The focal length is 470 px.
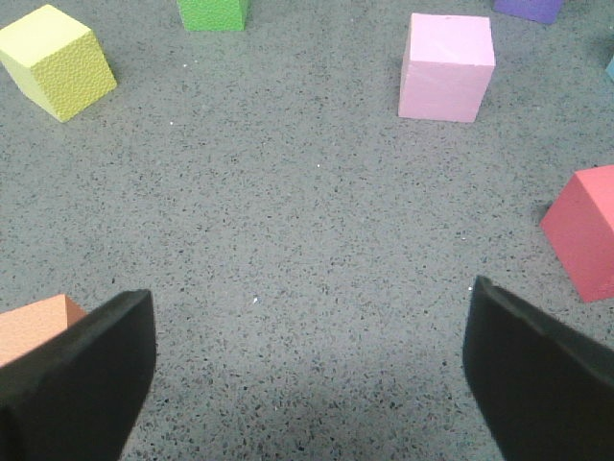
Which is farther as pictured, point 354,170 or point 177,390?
point 354,170

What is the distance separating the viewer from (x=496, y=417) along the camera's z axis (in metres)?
0.09

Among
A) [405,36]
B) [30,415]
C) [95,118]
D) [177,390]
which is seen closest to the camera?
[30,415]

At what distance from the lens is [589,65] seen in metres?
0.43

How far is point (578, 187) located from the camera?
0.29 meters

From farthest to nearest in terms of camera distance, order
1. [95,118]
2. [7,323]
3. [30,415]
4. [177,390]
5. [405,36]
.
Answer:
[405,36]
[95,118]
[177,390]
[7,323]
[30,415]

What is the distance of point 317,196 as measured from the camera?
1.171 feet

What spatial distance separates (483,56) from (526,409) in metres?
0.32

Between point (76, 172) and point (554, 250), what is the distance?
1.186 feet

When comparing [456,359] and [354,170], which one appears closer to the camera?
[456,359]

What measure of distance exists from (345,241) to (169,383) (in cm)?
14.6

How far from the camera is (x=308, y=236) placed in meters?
0.34

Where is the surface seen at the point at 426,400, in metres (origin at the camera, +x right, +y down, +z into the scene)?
(0.068, 0.111, 0.273)

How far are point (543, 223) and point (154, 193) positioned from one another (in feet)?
0.94

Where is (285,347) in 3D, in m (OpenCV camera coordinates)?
(-0.014, 0.086, 0.293)

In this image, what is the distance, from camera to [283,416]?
10.65 inches

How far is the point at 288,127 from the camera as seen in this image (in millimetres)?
399

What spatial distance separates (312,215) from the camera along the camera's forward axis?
0.35m

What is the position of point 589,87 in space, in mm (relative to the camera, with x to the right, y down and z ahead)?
(247, -106, 416)

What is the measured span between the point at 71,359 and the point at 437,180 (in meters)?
0.32

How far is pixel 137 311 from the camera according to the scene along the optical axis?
0.10 meters

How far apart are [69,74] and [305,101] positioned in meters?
0.20

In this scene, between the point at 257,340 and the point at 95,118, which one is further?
the point at 95,118
